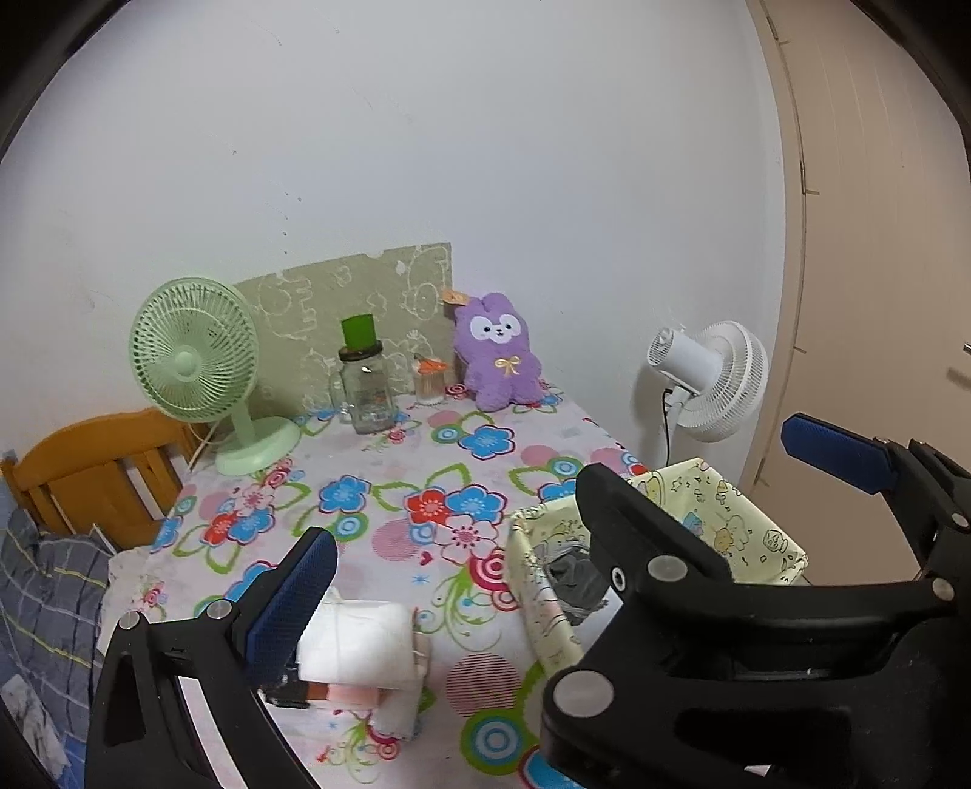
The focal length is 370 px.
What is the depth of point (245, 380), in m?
0.437
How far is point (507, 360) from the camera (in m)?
0.614
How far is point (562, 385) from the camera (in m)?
0.829
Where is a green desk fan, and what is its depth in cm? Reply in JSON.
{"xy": [193, 349], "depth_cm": 36.0}
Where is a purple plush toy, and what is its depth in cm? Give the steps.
Pixel: (490, 329)
Edge pixels: (464, 361), (528, 343)
Size in the image = √((528 − 464)² + (361 − 343)²) = 66 px
Physical size ≈ 11.6 cm
Depth = focal length × physical size ÷ size in the image = 370 × 11.6 ÷ 66 = 65.0 cm
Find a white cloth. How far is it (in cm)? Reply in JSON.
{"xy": [352, 642], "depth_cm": 21.9}
